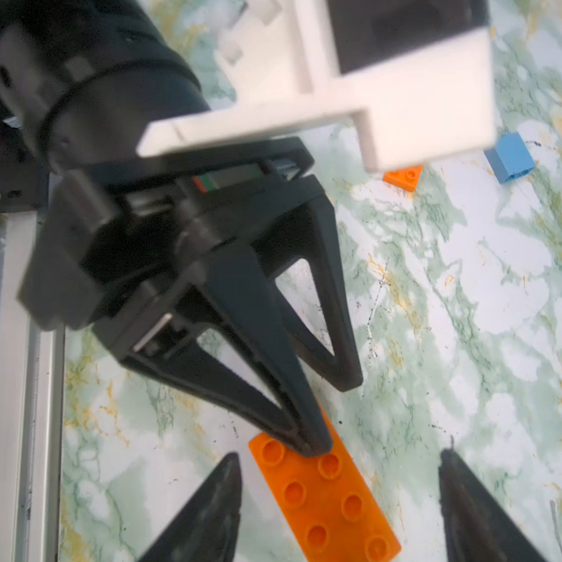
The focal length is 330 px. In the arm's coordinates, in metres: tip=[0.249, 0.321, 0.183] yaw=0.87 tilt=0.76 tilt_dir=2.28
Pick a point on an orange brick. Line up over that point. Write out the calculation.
Orange brick: at (341, 528)
Spot straight below the gripper: (334, 454)
Gap right in the picture ≈ 0.003 m
Gap up in the picture ≈ -0.024 m
Picture right, in the arm's axes = (cos(yaw), sin(yaw)) = (cos(0.87), sin(0.87)) = (0.645, 0.764)
Picture up, in the arm's axes = (-sin(yaw), cos(yaw)) = (-0.764, 0.645)
Move = gap right × picture right + gap up × picture up = 0.003 × (0.645, 0.764) + (-0.024) × (-0.764, 0.645) = (0.020, -0.013) m
Target = tip + move = (0.249, 0.321) + (0.020, -0.013) = (0.269, 0.308) m
Distance to move = √(0.020² + (-0.013)²) = 0.024 m
Lined up before moving (within 0.02 m)? 0.024 ≥ 0.02, so no
